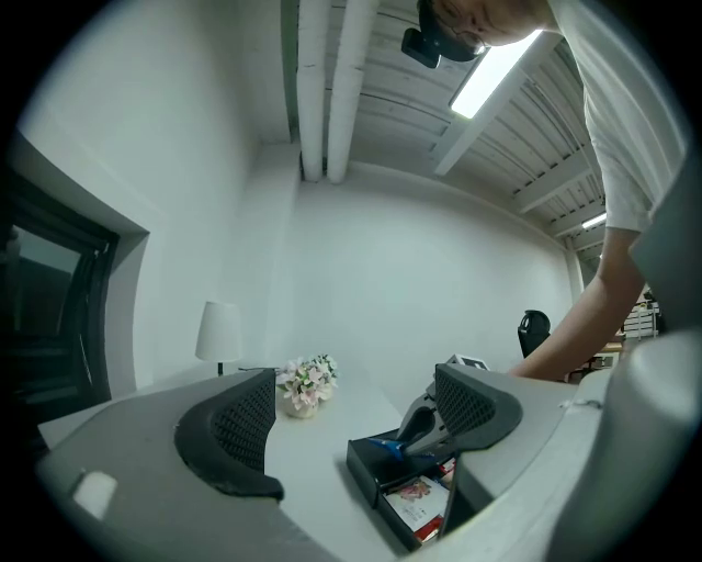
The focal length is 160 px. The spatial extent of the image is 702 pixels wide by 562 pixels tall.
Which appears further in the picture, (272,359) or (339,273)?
(339,273)

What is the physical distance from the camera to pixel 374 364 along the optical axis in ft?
3.98

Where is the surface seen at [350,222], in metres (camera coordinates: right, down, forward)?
(-0.025, -0.512, 1.387)

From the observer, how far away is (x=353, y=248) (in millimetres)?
1349

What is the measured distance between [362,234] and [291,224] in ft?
1.98

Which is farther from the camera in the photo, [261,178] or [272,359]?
[261,178]

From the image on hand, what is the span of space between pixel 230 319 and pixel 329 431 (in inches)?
17.85

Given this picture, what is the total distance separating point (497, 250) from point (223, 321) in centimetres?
245.5

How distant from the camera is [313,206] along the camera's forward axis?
4.496 ft

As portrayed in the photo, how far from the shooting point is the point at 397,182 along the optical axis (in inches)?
60.30

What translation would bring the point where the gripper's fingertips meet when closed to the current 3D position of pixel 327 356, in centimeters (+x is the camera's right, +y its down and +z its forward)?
(-12.1, 27.3, 56.8)

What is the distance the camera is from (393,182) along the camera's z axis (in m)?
1.52

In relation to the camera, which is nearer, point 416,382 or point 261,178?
point 261,178

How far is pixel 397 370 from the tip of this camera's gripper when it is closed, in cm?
134.8

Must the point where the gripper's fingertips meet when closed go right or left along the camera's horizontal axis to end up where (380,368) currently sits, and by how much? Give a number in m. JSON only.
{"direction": "right", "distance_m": 0.203}

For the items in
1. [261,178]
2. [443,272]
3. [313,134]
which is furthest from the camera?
[443,272]

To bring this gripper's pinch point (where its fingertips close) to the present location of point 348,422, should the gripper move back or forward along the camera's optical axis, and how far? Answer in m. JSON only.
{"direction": "forward", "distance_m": 0.344}

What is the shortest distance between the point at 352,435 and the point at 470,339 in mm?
1486

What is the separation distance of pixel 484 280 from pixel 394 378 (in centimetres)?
134.8

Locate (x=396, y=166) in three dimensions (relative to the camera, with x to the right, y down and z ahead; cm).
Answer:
(43.1, -115.1, 143.3)

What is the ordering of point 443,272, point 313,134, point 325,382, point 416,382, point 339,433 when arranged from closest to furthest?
point 339,433 → point 325,382 → point 313,134 → point 416,382 → point 443,272

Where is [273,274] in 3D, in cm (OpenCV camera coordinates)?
(-51.6, -4.0, 101.0)

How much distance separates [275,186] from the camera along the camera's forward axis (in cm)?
112.5

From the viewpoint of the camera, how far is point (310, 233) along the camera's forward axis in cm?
132.4

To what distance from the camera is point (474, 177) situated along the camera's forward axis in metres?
1.63

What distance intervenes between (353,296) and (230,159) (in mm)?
1336

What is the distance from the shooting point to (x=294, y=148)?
121.7 cm
